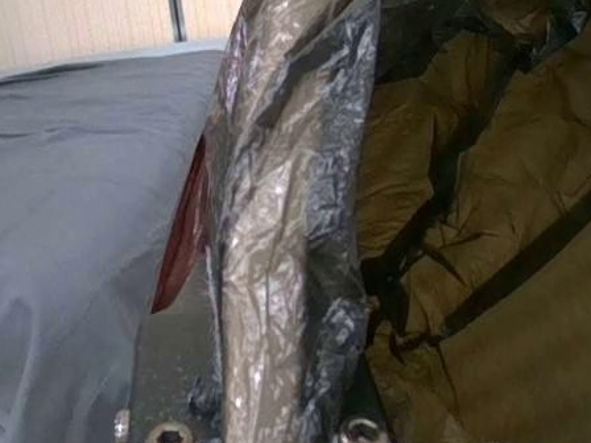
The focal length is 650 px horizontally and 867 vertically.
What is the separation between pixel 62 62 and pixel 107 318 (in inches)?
35.00

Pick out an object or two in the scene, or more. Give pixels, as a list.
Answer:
- bin [554,162]

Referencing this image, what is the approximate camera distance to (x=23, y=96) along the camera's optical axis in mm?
1156

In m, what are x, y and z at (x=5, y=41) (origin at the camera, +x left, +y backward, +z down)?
(0.655, -1.389, -0.309)

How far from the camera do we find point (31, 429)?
543mm

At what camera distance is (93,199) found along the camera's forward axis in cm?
73.2

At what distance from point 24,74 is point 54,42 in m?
0.119

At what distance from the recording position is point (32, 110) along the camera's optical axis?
3.492ft

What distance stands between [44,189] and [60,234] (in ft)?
0.436

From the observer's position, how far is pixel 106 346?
616mm

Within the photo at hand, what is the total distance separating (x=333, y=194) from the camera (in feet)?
0.356

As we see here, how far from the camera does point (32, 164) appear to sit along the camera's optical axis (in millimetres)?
855

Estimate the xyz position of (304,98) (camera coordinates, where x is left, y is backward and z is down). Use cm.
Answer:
(-0.1, -10.7, -1.5)

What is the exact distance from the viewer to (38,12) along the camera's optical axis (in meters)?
1.356
